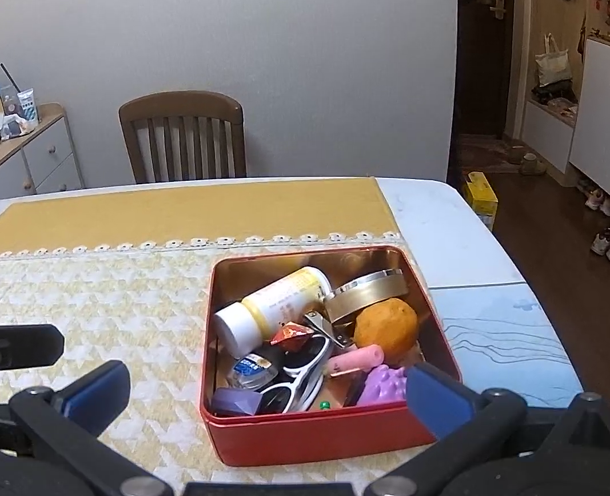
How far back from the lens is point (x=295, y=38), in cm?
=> 113.9cm
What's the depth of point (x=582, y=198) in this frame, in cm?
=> 219.1cm
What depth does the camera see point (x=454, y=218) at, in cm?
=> 56.6cm
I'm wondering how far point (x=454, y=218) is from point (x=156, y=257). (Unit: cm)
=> 39.9cm
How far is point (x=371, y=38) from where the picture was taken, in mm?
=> 1149mm
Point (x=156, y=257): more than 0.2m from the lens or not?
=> yes
